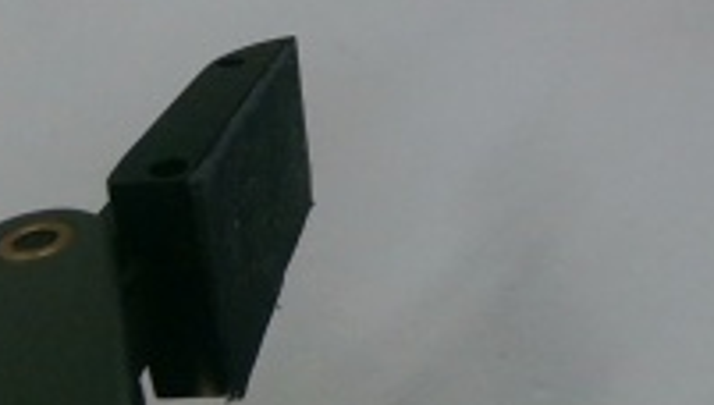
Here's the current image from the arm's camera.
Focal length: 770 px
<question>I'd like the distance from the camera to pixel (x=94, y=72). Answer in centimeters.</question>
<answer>20.8 cm</answer>
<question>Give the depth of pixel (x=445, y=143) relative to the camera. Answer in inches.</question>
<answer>7.5 in</answer>
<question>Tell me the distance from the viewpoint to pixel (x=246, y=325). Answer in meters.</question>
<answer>0.090 m</answer>
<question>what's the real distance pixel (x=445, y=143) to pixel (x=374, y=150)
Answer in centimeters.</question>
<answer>1.7 cm</answer>
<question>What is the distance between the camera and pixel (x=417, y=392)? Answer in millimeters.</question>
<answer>158 mm</answer>
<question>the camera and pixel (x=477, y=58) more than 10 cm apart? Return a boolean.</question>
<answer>true</answer>
